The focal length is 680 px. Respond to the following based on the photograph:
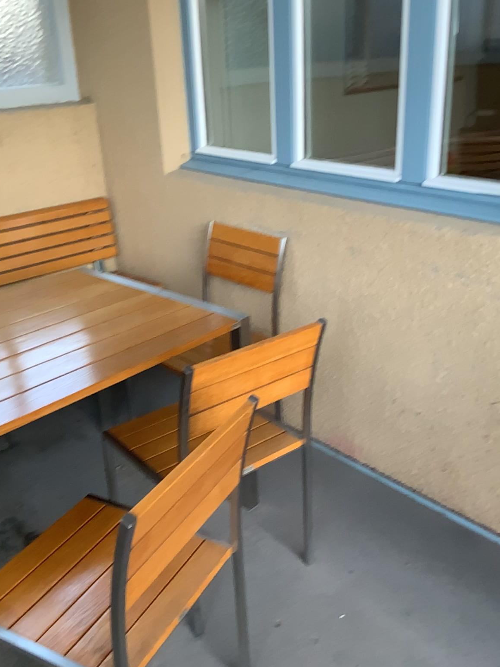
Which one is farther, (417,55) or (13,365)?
(417,55)

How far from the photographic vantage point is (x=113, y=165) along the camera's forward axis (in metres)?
3.39

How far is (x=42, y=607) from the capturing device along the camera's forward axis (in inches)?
56.9

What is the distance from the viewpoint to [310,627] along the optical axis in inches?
77.0

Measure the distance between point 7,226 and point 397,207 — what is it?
6.16 feet

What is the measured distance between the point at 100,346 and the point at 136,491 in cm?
52

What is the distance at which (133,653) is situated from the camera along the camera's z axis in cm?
137

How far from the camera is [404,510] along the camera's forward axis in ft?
7.91

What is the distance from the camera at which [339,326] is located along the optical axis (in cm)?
252

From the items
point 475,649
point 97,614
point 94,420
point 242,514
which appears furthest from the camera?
point 94,420

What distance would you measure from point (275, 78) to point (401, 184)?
0.74m

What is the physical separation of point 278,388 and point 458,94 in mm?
3771

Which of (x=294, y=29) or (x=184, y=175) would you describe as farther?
(x=184, y=175)

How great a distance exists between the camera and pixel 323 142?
4.18 metres

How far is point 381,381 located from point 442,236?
24.1 inches

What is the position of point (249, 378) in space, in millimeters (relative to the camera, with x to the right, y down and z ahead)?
(-2, 111, 1690)

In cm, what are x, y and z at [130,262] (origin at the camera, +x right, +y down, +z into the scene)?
(-63, -37, 356)

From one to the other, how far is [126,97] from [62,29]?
53cm

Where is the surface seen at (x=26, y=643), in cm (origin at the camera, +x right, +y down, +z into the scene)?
(-44, 61, 136)

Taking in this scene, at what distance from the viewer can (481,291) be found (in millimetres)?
2031

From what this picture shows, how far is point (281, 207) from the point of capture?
2.61 metres

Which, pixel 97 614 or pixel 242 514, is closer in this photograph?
pixel 97 614

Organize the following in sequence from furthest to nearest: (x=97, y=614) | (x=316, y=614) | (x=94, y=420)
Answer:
1. (x=94, y=420)
2. (x=316, y=614)
3. (x=97, y=614)
